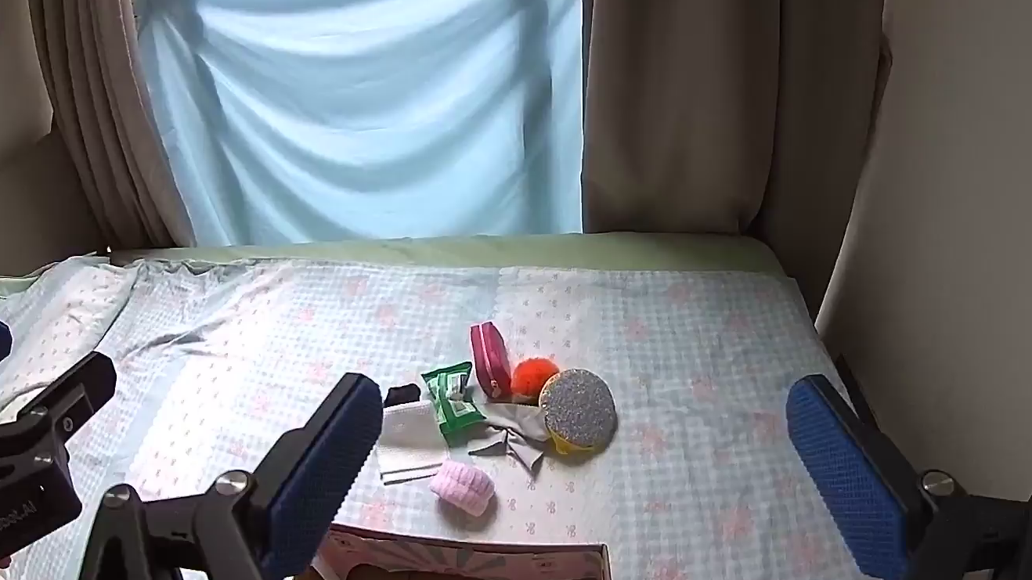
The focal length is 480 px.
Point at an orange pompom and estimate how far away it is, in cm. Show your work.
Location: (534, 376)
Edge pixels: (514, 401), (545, 357)
Span in pixels = √((545 - 514)² + (401 - 357)²) = 54 px
Physical span ≈ 7.4 cm
Depth = focal length · physical span / span in pixels = 480 · 7.4 / 54 = 65.8 cm
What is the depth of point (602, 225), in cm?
103.6
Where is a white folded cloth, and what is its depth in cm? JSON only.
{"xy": [406, 436], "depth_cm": 57.9}
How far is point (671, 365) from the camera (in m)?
0.696
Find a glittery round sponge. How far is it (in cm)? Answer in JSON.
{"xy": [579, 411], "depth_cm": 59.2}
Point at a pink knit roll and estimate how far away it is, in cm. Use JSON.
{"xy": [465, 485], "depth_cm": 49.8}
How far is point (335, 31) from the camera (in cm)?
93.4
